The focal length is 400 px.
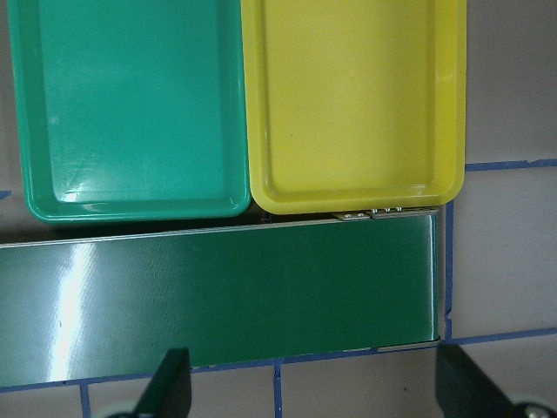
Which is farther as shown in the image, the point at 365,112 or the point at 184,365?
the point at 365,112

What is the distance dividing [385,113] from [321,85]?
0.087m

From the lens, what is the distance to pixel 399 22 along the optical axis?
49.0 centimetres

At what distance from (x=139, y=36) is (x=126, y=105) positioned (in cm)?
8.0

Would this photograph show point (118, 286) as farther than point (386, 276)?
No

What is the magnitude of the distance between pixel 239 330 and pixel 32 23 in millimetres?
406

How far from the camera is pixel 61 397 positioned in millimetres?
500

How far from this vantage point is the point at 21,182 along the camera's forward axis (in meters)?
0.467

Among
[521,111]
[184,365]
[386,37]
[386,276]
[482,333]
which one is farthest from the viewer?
[482,333]

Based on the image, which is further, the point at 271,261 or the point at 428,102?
the point at 428,102

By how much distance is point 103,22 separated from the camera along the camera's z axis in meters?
0.454

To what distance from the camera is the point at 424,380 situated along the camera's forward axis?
0.555 metres

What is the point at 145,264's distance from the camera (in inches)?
16.76

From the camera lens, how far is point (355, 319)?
1.497ft

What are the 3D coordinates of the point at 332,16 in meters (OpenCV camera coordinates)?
(0.061, -0.228, 0.481)

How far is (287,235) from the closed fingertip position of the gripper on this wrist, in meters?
0.279

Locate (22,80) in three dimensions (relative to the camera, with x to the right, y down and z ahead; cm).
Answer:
(-28.0, -13.9, 43.6)

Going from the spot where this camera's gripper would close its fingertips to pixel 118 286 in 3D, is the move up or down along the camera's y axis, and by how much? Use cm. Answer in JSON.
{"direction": "down", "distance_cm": 2.4}

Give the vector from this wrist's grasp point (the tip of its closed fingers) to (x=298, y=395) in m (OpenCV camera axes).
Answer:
(0.012, 0.190, 0.376)

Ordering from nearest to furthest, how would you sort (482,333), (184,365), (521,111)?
(184,365)
(521,111)
(482,333)

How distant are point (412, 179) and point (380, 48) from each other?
16.7 cm

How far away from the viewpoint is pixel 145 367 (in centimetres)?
43.9

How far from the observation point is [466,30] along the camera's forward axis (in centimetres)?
50.2

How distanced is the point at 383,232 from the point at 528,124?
264 millimetres

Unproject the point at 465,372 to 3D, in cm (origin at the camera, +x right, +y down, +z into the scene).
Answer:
(5.6, 5.0, 12.3)

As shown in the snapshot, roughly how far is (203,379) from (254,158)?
0.948 feet

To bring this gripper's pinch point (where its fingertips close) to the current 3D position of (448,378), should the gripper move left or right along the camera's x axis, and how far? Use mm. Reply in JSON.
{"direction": "right", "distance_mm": 44}
